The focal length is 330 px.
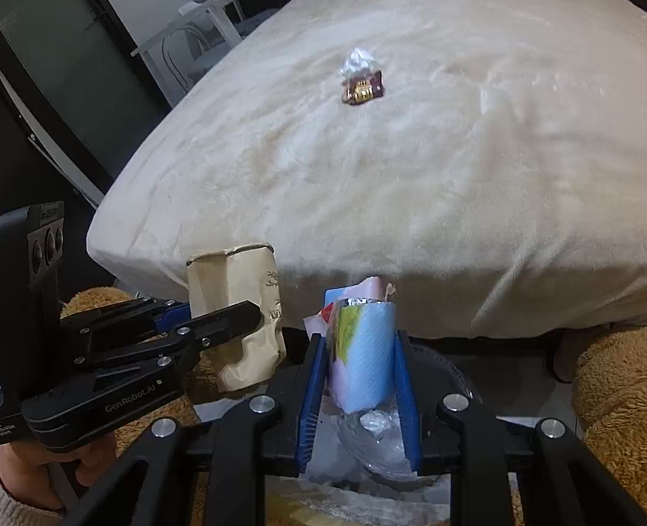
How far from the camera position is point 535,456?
0.052m

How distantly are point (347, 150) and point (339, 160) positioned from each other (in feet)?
0.052

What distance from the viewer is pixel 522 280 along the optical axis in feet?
0.853

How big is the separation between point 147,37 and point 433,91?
1.799 metres

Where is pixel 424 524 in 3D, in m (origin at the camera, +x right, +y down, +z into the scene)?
(0.121, 0.345, 0.310)

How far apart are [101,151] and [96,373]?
1.587 metres

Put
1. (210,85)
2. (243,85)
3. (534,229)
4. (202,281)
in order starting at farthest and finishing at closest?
(210,85) → (243,85) → (534,229) → (202,281)

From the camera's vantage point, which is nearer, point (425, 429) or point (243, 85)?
point (425, 429)

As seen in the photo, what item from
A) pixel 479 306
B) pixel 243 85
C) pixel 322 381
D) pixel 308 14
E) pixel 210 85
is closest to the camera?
pixel 322 381

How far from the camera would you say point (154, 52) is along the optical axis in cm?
121.3

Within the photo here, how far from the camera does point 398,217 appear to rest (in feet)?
1.006

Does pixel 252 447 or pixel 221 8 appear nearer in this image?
pixel 252 447

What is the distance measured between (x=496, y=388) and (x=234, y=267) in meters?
0.605

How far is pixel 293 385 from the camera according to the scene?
0.294ft

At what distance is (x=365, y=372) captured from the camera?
10.5 cm

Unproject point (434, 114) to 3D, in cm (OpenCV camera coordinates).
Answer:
(12.6, -17.5, 33.7)

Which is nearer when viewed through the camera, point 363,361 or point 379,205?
point 363,361

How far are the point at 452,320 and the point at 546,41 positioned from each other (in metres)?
0.502

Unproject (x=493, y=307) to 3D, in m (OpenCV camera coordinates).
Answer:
(0.171, 0.046, 0.296)

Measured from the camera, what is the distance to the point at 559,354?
1.403 ft

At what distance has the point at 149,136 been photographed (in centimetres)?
68.6

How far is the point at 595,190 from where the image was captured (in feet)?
0.735

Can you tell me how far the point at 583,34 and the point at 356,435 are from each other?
2.940ft
